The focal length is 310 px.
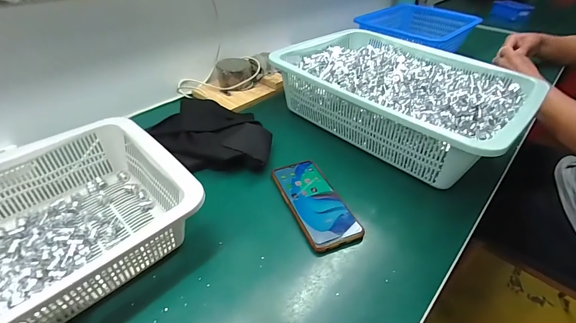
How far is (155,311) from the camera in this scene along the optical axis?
1.073 ft

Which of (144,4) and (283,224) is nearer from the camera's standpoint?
(283,224)

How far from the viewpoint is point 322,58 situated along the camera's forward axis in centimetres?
64.0

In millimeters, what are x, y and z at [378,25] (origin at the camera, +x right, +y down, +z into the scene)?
(271, -407, 913)

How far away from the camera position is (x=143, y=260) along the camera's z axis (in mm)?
344

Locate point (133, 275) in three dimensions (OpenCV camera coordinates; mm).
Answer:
(-176, 130, 346)

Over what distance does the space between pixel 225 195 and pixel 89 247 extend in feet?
0.587

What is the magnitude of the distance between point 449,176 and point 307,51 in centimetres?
40.6

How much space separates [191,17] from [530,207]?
3.491 feet

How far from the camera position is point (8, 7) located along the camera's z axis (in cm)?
48.9

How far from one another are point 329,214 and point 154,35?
2.043ft

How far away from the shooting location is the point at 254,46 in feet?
4.792

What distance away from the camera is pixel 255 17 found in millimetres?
1412

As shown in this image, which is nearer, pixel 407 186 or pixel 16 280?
pixel 16 280

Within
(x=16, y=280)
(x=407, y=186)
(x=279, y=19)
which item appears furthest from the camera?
(x=279, y=19)

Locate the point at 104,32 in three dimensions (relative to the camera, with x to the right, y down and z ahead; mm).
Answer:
(-385, -271, 641)

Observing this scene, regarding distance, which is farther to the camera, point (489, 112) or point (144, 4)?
point (144, 4)

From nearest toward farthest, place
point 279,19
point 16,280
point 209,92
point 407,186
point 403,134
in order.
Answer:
point 16,280 < point 403,134 < point 407,186 < point 209,92 < point 279,19

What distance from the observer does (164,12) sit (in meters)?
0.736

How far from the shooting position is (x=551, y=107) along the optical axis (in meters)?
0.700

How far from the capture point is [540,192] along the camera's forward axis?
34.30 inches

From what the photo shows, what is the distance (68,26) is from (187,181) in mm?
465

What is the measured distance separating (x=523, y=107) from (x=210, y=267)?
536 mm
